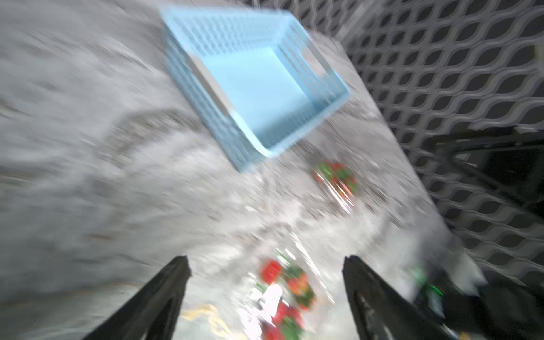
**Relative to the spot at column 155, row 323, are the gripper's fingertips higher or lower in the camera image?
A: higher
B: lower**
A

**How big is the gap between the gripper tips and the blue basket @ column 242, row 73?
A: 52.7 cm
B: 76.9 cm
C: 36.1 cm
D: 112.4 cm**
C

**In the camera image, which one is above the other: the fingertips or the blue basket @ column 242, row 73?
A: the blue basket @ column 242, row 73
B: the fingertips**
A

